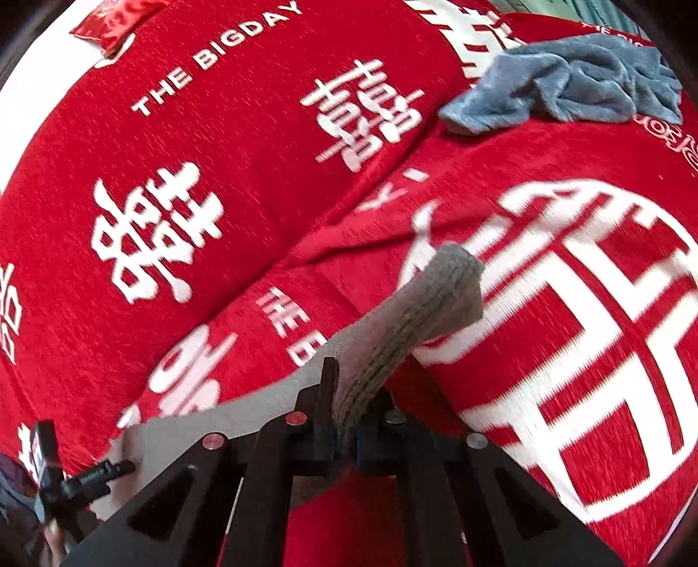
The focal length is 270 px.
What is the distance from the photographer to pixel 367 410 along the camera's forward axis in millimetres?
87

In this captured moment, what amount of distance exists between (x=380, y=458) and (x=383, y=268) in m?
0.205

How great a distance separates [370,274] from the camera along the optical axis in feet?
0.878

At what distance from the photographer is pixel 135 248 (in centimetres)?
27.1

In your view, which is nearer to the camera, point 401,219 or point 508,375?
point 508,375

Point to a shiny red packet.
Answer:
(114, 22)

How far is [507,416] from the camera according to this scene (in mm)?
121

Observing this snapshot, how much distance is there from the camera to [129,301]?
0.934 feet

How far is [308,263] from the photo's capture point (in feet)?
1.145

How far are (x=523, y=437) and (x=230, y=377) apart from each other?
9.85 inches

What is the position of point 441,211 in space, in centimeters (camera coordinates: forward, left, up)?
(19.2, -7.7, 6.7)

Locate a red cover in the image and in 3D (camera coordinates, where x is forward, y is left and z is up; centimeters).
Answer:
(271,144), at (30.2, 9.3, 20.1)

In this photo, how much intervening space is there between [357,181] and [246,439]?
36.0 centimetres

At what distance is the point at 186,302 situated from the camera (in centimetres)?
32.6

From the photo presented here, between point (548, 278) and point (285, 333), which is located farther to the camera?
point (285, 333)

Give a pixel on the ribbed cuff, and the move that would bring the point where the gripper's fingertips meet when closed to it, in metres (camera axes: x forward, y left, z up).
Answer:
[441,287], offset (-0.049, -0.030, 0.040)

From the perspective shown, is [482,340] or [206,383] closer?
[482,340]

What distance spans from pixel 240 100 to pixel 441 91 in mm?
297

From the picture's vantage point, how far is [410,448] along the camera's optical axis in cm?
6.6

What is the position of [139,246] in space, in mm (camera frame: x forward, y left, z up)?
(273, 264, 68)
